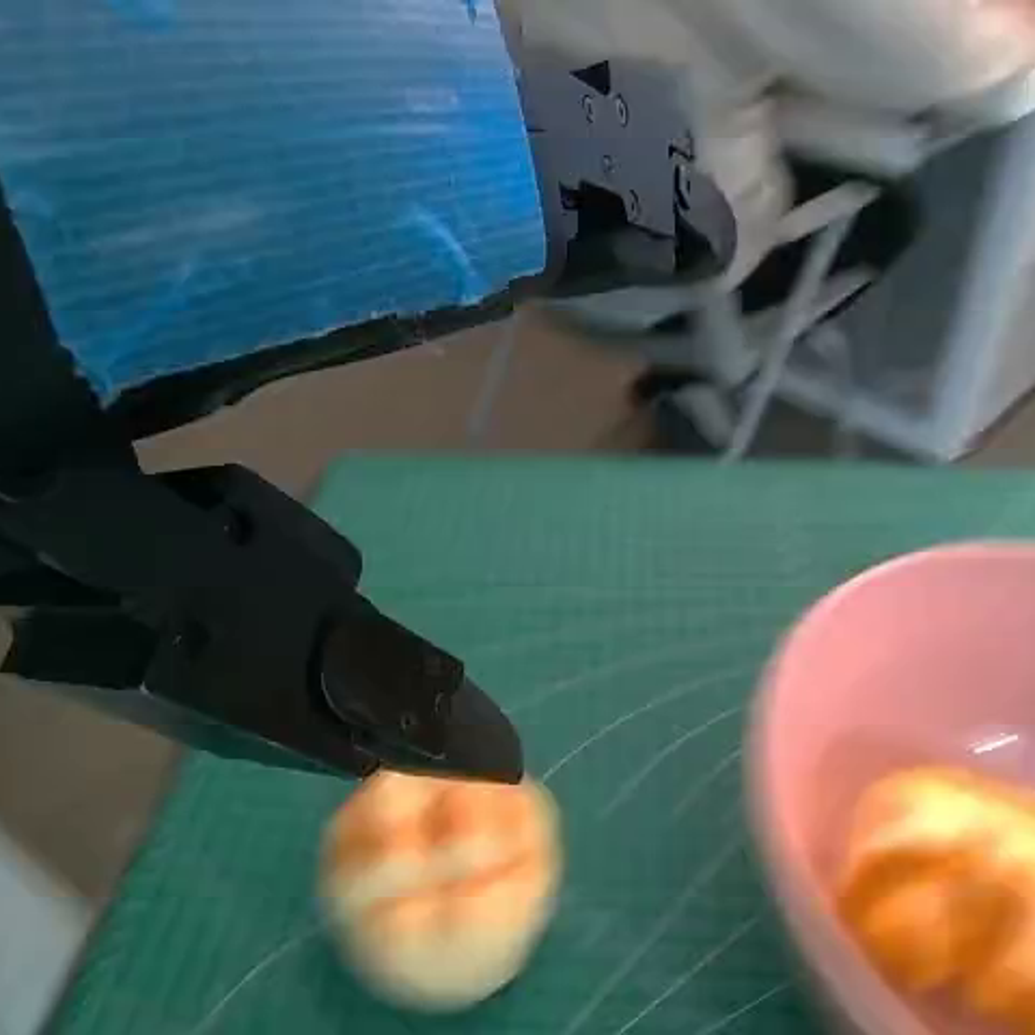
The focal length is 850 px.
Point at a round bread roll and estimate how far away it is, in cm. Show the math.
Location: (436, 867)
Endpoints: (322, 885), (552, 900)
Span in the image = √((552 − 322)² + (900 − 885)²) = 230 px
Physical span ≈ 7.2 cm
Depth = focal length × physical span ÷ span in the image = 850 × 7.2 ÷ 230 = 26.6 cm
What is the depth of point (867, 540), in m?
0.423
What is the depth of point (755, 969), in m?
0.263
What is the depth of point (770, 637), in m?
0.373
